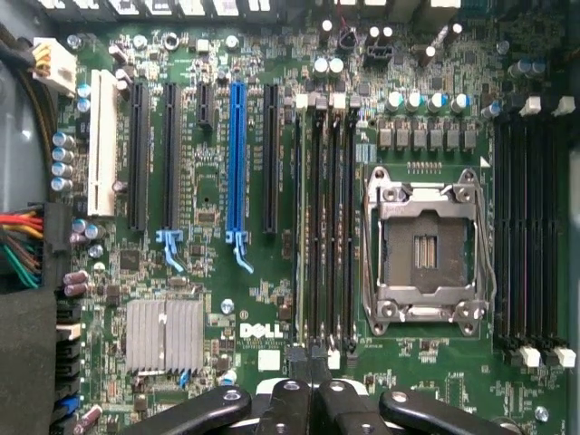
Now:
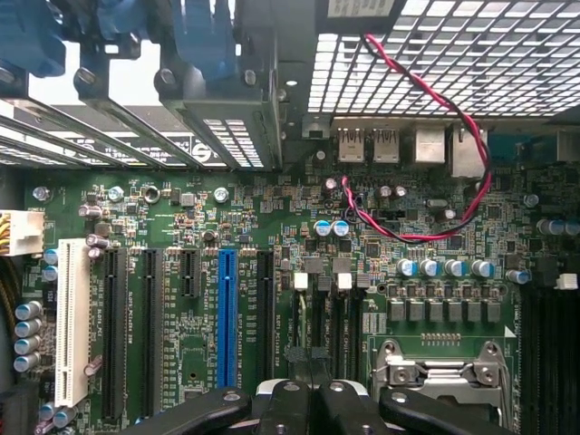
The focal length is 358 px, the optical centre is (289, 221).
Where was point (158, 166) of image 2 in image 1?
[177, 14]
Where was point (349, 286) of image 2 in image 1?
[343, 106]
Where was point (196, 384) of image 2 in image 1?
[209, 207]
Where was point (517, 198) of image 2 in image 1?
[491, 47]
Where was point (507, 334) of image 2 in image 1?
[482, 164]
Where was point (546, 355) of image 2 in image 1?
[516, 179]
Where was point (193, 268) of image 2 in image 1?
[208, 98]
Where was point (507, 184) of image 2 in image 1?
[482, 34]
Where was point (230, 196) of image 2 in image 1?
[240, 44]
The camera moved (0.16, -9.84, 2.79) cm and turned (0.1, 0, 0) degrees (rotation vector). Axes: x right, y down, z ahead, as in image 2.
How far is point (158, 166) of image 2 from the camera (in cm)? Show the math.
In image 1: (177, 14)
Lens distortion: small
Without the rotation = (177, 14) rotated by (-0.1, 0, 0) degrees = (177, 15)
Disparity in y = 15 − 166 = -151 px
Pixels from centre = 15 − 221 = -206 px
Depth = (focal length × move down − pixels from centre × move ahead) ÷ disparity = (358 × (-9.84) − (-206) × 2.79) ÷ (-151) = (-3522.72 − (-574.74)) ÷ (-151) = -2947.98 ÷ (-151) = 19.5 cm
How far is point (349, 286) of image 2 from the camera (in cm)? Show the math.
In image 1: (343, 106)
Lens distortion: small
Without the rotation = (343, 106) rotated by (-0.1, 0, 0) degrees = (343, 107)
Disparity in y = 107 − 286 = -179 px
Pixels from centre = 107 − 221 = -114 px
Depth = (focal length × move down − pixels from centre × move ahead) ÷ disparity = (358 × (-9.84) − (-114) × 2.79) ÷ (-179) = (-3522.72 − (-318.06)) ÷ (-179) = -3204.66 ÷ (-179) = 17.9 cm
